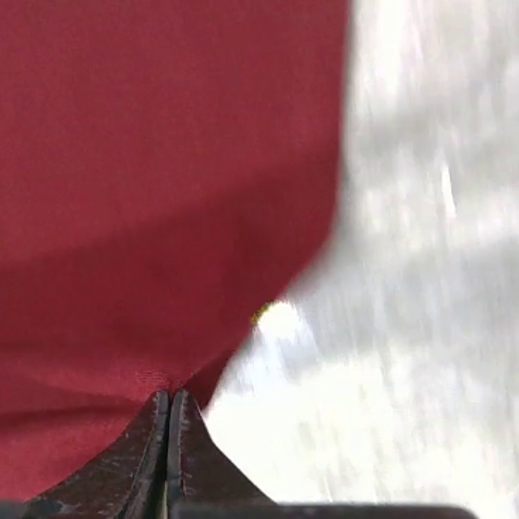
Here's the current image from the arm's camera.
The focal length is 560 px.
How big is the gap between the gripper tips and the maroon cloth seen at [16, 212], in centimetres? Format: JSON -> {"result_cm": 18.3}
